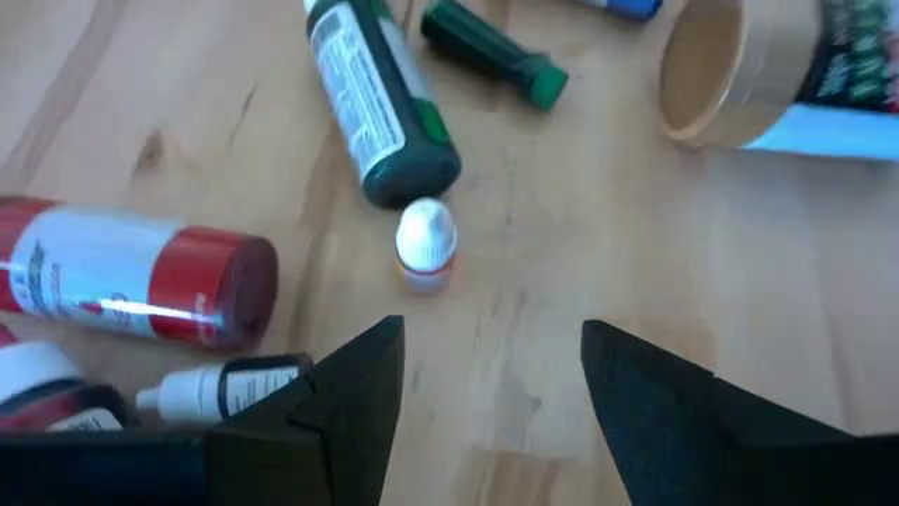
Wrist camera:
1. Which way in the image would the red-capped bottle at [141, 274] need to slide to cover the dark green-capped bottle at [379, 104], left or right?
right
2. Would pushing the white cap at [424, 246] away from the red-capped bottle at [141, 274] send it rightward in this image?
yes
